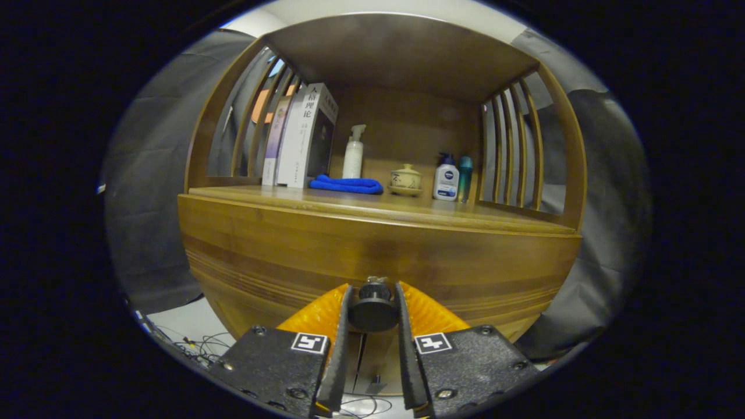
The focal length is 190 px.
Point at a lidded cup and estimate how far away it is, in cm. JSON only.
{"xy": [405, 178], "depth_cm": 40.8}
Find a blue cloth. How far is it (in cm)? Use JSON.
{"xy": [346, 185], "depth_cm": 34.8}
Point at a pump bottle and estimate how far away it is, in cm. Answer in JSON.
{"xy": [353, 152], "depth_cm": 43.2}
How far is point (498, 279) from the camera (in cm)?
14.2
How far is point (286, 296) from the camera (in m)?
0.150
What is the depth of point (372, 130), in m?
0.466
